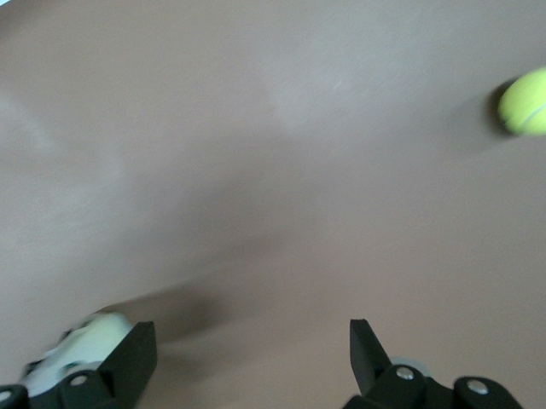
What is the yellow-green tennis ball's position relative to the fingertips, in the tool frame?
Right 28.1 cm / up 14.5 cm / forward 20.6 cm
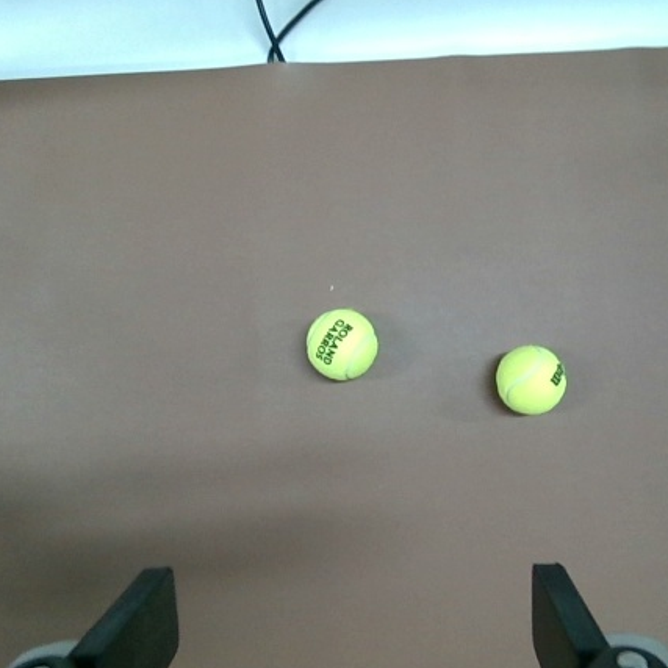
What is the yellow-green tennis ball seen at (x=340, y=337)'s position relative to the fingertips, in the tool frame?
Left 3.6 cm / up 3.1 cm / forward 40.7 cm
